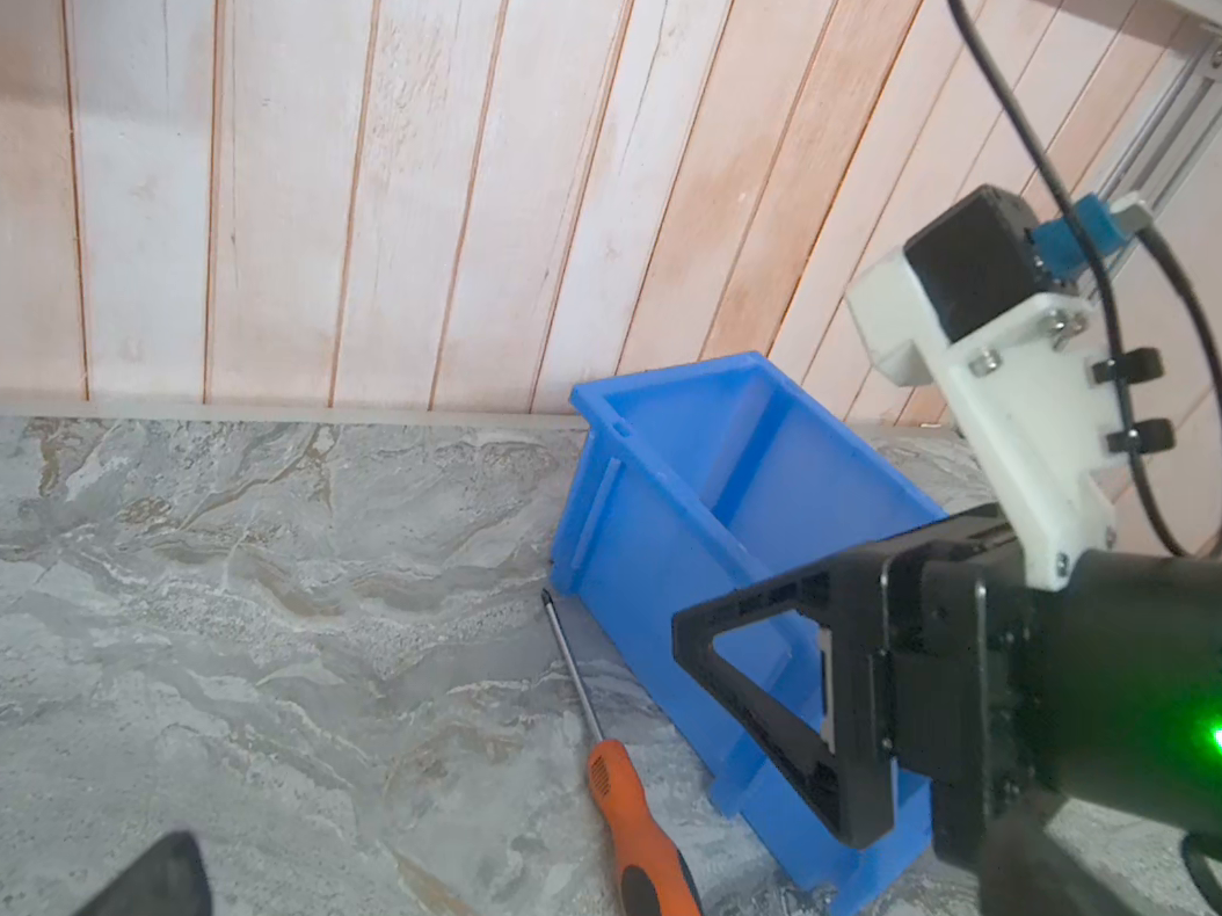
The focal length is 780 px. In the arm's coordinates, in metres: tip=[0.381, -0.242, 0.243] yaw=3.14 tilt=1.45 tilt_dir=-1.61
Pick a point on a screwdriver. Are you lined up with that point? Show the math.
Screwdriver: pixel (640, 853)
Spot straight below the gripper: below the picture
Offset right in the picture: about 0.081 m
Offset up in the picture: about 0.122 m
Picture right, in the arm's axes = (cos(yaw), sin(yaw)) = (cos(3.14), sin(3.14)) = (-1.000, 0.002)
Picture up, in the arm's axes = (-sin(yaw), cos(yaw)) = (-0.002, -1.000)
Move = offset right * picture right + offset up * picture up = 0.081 * (-1.000, 0.002) + 0.122 * (-0.002, -1.000) = (-0.081, -0.122) m
New position = tip + move = (0.381, -0.242) + (-0.081, -0.122) = (0.300, -0.364) m
Distance to move = sqrt((-0.081)^2 + (-0.122)^2) = 0.146 m
Lined up (within 0.02 m)? 0.146 >= 0.02, so no
